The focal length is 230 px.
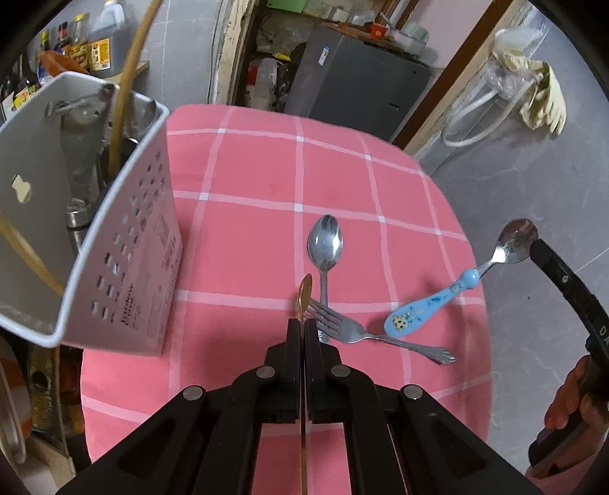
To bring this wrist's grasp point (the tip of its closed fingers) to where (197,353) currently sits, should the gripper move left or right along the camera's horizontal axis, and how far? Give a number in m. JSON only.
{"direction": "left", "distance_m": 0.082}

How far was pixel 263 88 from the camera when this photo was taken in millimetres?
1163

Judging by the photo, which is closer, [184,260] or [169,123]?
[184,260]

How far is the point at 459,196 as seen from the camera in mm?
684

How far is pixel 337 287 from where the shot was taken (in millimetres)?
225

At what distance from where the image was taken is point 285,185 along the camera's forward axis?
0.253 metres

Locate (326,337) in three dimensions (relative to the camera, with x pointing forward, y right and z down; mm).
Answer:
(200, 23, 63)

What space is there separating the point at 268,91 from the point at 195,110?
1270 millimetres

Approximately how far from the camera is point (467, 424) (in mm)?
187

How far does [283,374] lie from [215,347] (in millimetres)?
118

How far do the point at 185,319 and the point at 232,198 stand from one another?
0.431 feet

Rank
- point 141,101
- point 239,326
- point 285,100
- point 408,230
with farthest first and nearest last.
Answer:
point 285,100 > point 408,230 > point 239,326 > point 141,101

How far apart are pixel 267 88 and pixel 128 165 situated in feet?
5.104

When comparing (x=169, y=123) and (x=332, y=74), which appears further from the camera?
(x=332, y=74)

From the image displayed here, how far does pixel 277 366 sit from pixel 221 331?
0.114 meters

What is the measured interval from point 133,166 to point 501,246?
0.776 ft

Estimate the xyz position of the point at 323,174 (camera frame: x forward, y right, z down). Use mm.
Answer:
(271, 28, -111)

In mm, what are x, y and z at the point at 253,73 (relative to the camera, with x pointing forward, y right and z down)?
(1041, -286, -1161)

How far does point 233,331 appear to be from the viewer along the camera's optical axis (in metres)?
0.182

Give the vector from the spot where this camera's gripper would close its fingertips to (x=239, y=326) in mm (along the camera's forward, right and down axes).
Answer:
(54, -50, 16)

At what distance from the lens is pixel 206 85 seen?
470 mm

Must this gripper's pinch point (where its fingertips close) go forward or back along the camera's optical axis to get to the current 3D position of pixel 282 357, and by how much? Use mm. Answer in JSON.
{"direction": "back", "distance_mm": 45}

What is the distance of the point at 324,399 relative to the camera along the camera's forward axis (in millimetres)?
64

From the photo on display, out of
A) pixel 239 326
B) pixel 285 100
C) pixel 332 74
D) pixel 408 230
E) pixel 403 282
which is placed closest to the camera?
pixel 239 326

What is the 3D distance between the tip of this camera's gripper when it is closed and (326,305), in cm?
8.7

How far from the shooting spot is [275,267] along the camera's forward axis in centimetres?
21.7

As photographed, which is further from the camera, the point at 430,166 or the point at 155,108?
the point at 430,166
